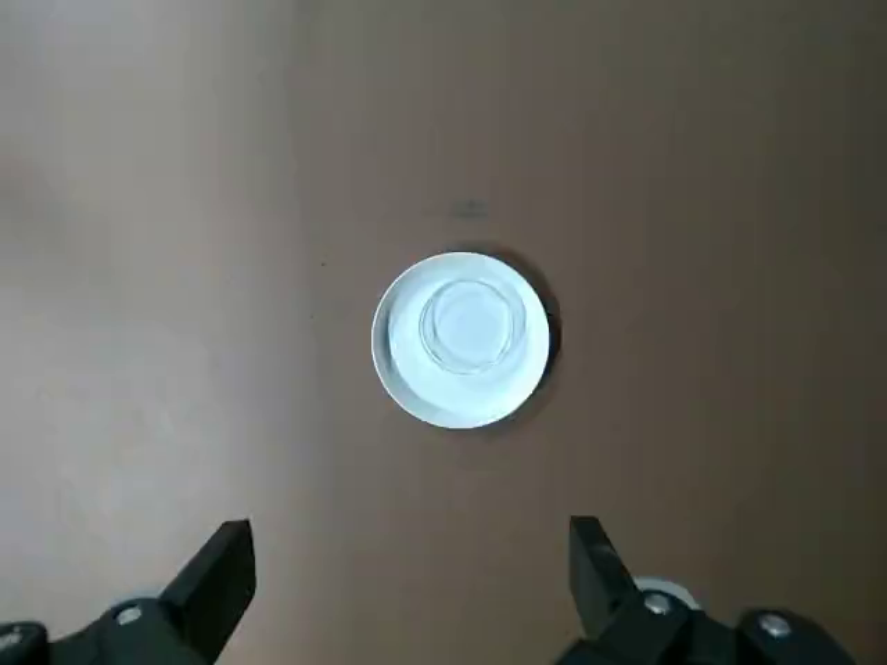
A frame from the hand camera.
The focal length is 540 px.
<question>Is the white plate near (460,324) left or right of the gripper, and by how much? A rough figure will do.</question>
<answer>2 centimeters to the right</answer>
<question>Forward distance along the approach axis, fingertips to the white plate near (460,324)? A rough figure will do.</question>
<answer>Approximately 42 centimeters</answer>
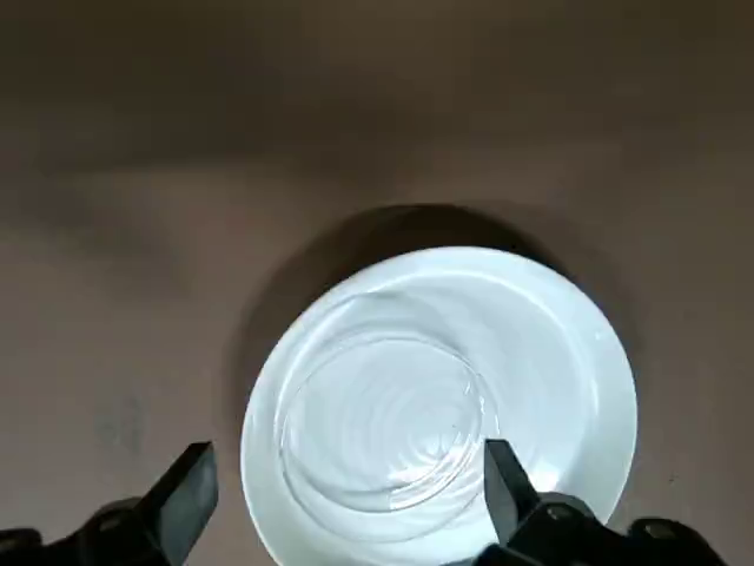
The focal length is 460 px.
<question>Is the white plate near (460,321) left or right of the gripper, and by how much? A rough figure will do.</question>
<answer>5 centimeters to the right</answer>
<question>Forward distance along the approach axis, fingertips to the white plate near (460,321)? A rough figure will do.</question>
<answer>Approximately 6 centimeters</answer>
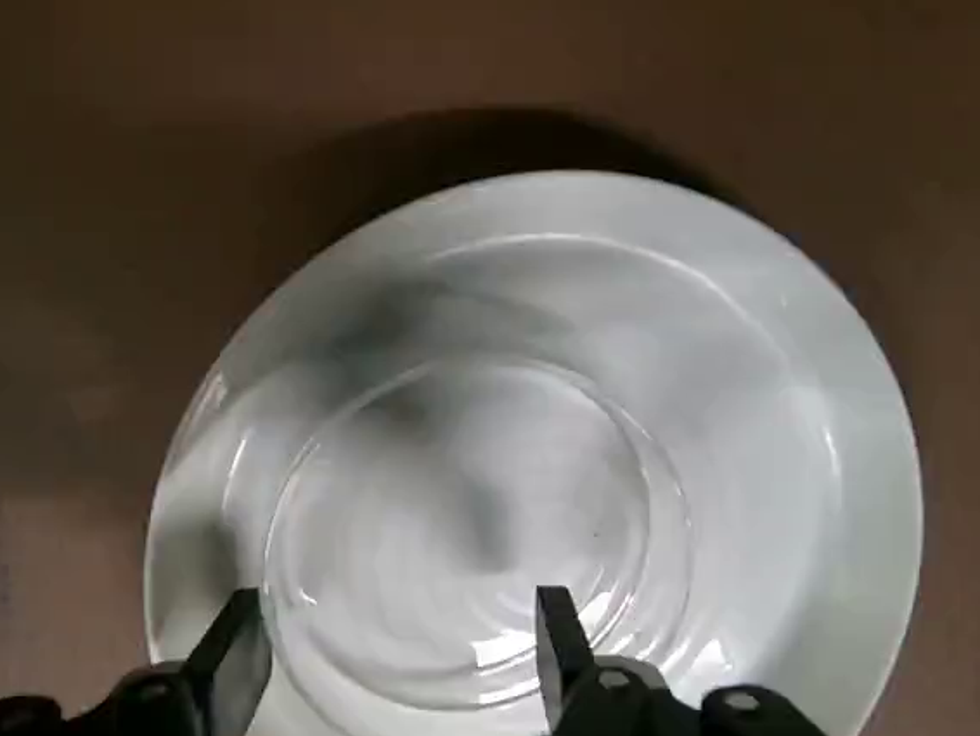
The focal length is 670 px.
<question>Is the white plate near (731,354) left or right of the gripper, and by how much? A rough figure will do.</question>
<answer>8 centimeters to the right</answer>
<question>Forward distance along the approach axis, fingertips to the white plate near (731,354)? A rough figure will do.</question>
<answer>Approximately 2 centimeters</answer>
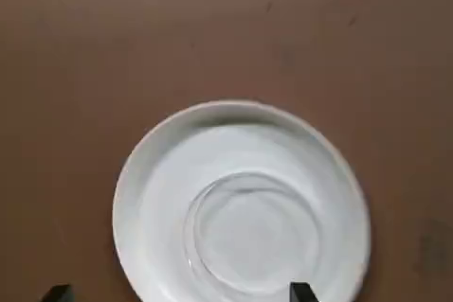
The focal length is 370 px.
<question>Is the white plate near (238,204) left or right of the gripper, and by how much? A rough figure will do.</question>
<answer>3 centimeters to the right</answer>
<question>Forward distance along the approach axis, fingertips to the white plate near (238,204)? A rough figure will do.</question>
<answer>Approximately 13 centimeters</answer>
